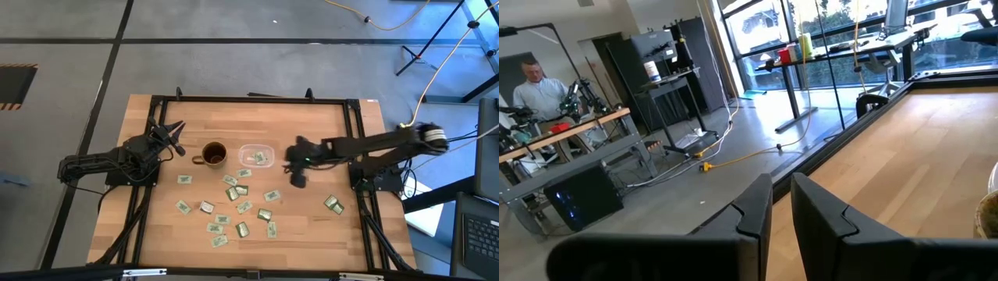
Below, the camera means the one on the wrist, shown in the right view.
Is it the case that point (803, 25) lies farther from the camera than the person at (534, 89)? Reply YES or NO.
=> YES
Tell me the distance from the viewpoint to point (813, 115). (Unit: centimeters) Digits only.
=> 330.0
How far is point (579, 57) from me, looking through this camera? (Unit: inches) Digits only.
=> 145.3
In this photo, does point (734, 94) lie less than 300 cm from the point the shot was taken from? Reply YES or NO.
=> NO
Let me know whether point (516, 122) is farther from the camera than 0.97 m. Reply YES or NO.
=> YES
